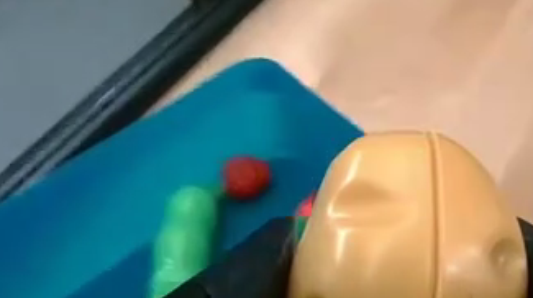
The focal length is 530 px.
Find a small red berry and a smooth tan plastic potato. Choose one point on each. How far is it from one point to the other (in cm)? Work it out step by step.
Small red berry: at (245, 174), depth: about 29.6 cm
Smooth tan plastic potato: at (409, 274), depth: about 7.3 cm
Gap in the image plane: about 6.3 cm
Depth gap = 29.6 - 7.3 = 22.3 cm
Total distance = sqrt(gap in the image plane^2 + depth gap^2) = sqrt(6.3^2 + 22.3^2) = 23.2 cm
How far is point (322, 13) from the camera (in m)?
0.421
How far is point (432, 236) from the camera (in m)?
0.074
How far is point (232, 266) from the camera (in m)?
0.079
